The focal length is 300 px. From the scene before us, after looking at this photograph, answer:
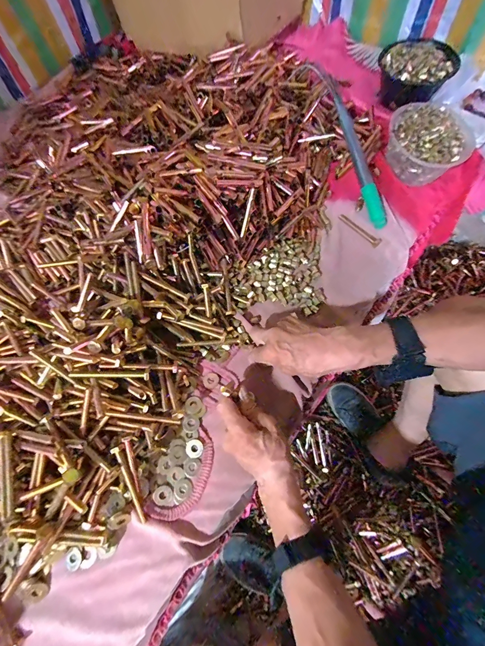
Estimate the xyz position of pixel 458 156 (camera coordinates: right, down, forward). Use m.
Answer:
(0.405, -0.313, 0.564)

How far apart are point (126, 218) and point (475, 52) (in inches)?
33.94

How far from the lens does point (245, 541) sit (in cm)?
69.8

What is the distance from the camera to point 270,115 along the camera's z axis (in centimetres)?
59.2

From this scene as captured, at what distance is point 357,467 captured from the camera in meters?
0.74

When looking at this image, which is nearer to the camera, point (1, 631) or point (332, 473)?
point (1, 631)

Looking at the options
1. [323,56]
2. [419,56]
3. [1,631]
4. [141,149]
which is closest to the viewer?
[1,631]

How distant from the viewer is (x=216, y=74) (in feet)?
2.11

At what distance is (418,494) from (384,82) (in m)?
0.97

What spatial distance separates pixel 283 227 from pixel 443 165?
31.9cm

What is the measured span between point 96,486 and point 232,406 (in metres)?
0.20

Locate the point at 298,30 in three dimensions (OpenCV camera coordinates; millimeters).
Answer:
(156, -807, 829)

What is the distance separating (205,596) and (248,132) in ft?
3.33

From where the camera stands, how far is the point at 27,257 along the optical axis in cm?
56.1

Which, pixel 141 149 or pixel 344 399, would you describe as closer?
pixel 141 149

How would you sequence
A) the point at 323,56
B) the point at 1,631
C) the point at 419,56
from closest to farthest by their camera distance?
1. the point at 1,631
2. the point at 419,56
3. the point at 323,56

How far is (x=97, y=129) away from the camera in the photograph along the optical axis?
655mm

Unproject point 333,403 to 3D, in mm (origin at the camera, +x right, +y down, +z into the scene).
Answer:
(241, 215, 797)

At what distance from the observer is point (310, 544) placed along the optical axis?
0.70m

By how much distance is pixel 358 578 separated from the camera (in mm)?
678

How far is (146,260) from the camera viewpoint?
480mm

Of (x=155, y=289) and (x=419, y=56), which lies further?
(x=419, y=56)

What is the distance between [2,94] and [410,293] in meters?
1.19
